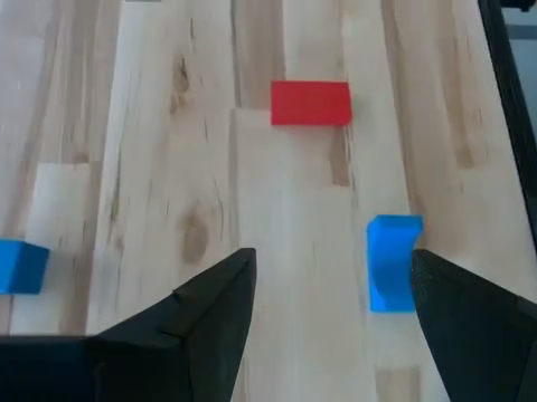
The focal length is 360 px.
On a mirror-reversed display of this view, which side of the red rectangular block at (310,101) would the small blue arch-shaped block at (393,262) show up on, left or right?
left
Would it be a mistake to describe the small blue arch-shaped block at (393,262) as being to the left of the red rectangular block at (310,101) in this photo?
yes
